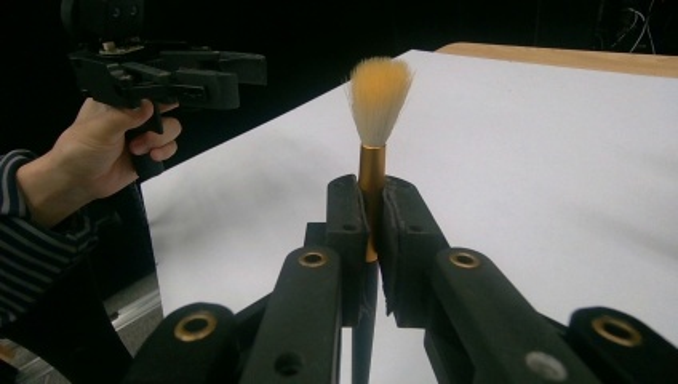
The ferrule near (368, 170) and pixel (106, 88) sit about 23.0 centimetres from each other.
The distance from the camera to pixel (621, 119) is 30.5 centimetres.
Looking through the camera, the ferrule near (368, 170) is about 9.4 centimetres away.
Of the two, pixel (114, 271) and pixel (349, 199), the one nearest the camera is pixel (349, 199).
Of pixel (106, 88) and pixel (336, 52), the one in front from the camera's view is pixel (106, 88).
The z-distance from the camera to pixel (234, 200) is 37.5 centimetres.
In camera coordinates, pixel (106, 175) has a depth of 29.4 centimetres.
